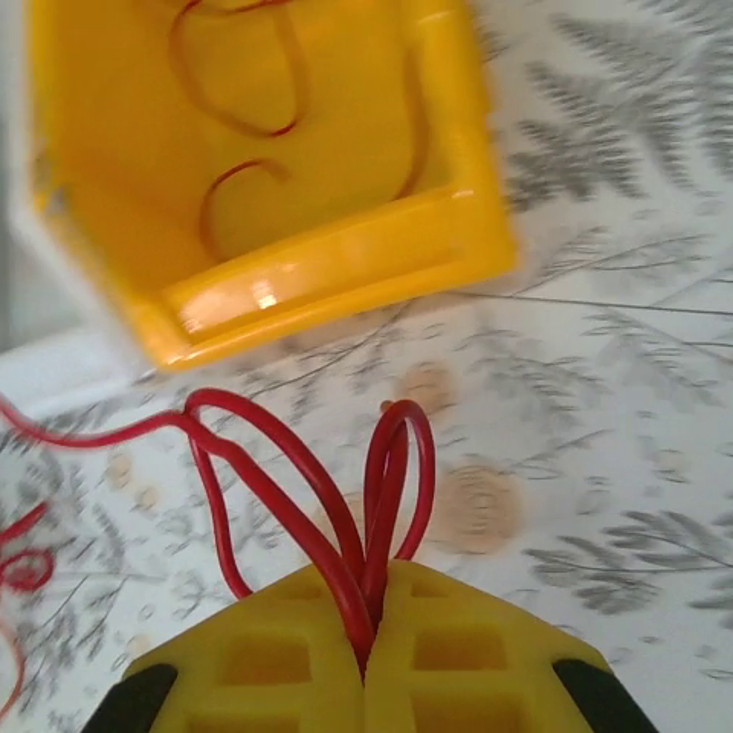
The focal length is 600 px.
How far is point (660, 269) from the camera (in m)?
0.171
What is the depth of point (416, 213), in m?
0.158
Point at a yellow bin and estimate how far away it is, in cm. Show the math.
Pixel: (321, 283)
Edges: (28, 185), (500, 185)
Size in the image = 500 - 28 = 472 px
Physical size ~ 12.9 cm
Depth = focal length * physical size / size in the image = 600 * 12.9 / 472 = 16.4 cm
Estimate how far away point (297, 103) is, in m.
0.231
